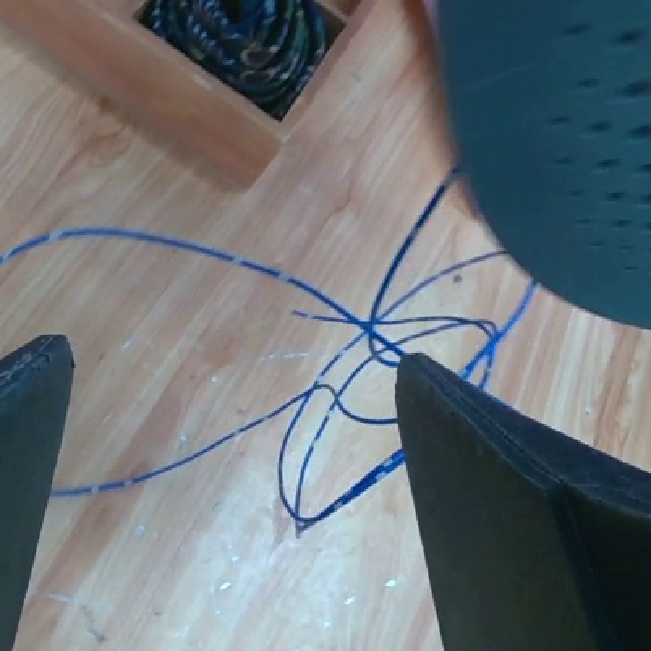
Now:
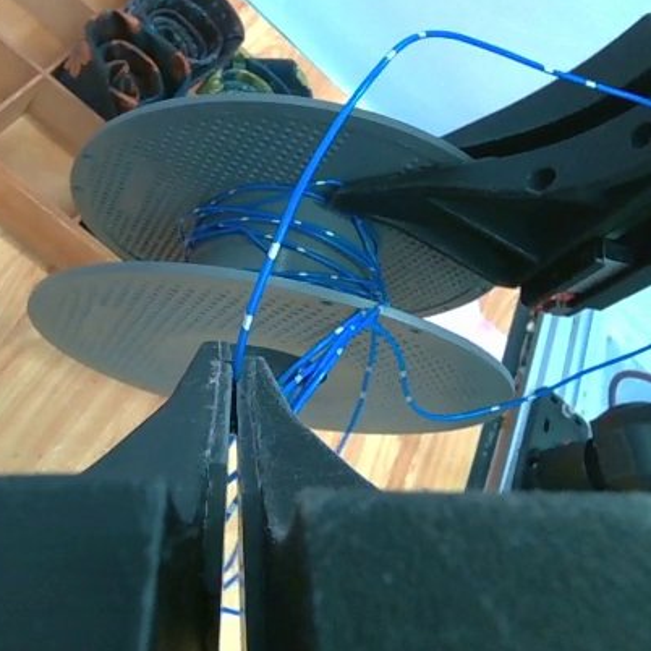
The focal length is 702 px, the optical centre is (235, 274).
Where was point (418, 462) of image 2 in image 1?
[644, 358]
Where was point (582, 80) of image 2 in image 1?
out of view
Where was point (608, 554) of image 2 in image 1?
on the gripper
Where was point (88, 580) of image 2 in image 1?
on the gripper
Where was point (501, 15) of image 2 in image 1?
out of view
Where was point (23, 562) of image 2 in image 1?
on the gripper
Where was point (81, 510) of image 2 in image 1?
on the gripper
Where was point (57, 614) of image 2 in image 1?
on the gripper
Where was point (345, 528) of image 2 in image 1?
on the gripper
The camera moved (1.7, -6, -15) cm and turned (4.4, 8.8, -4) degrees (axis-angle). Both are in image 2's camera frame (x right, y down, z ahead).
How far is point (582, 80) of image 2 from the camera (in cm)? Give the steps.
Same point in image 1: out of view, so can't triangulate
Depth by eye ≈ 22.0 cm
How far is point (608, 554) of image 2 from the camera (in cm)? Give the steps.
Same point in image 1: it moves with the camera, so can't triangulate
Depth by eye ≈ 3.2 cm
